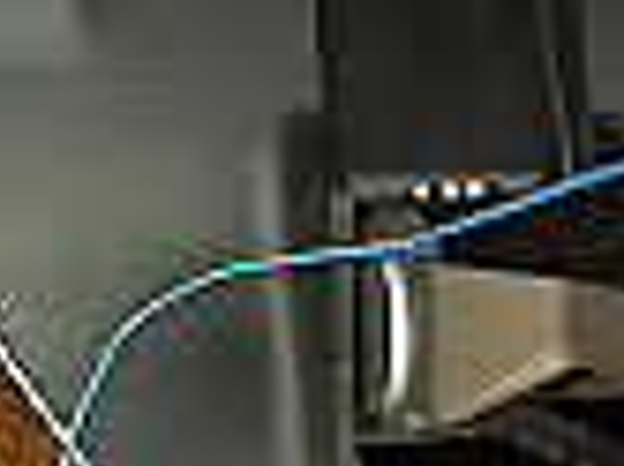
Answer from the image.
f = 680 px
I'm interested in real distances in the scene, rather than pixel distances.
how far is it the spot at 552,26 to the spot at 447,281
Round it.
Approx. 28 cm.

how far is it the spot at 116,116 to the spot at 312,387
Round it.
Approx. 19 cm.

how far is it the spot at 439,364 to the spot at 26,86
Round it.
Approx. 27 cm.

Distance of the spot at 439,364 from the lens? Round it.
Approx. 31 cm.

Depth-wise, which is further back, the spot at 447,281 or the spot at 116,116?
The spot at 116,116.

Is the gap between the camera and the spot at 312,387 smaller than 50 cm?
Yes.

